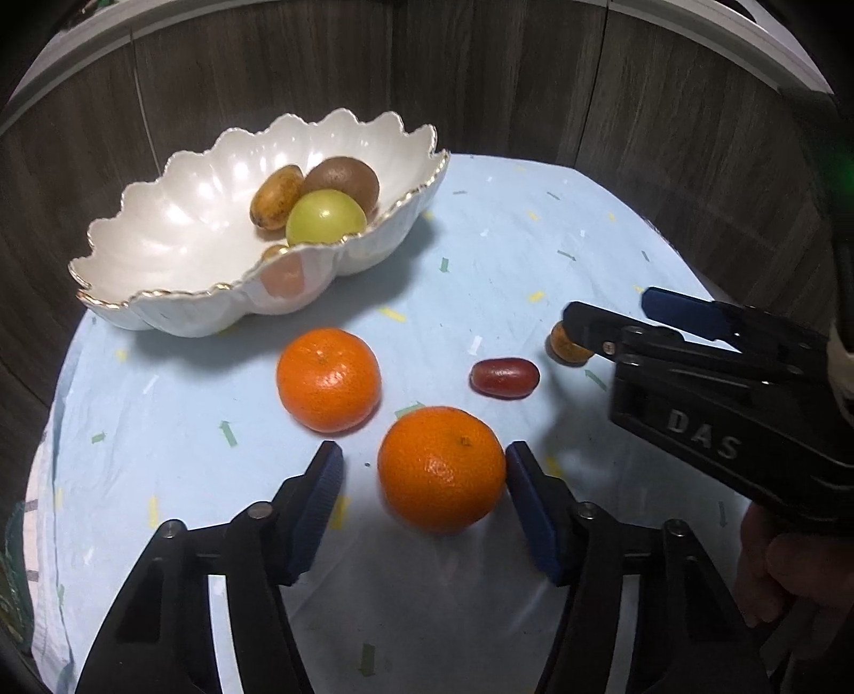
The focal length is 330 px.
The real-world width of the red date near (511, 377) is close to 1.9 cm.
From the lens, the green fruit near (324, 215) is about 16.0 cm away.
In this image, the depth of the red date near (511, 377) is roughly 14.9 cm.
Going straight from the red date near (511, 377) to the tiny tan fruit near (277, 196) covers 18.9 cm.
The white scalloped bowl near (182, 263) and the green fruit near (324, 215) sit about 14.3 cm from each other.
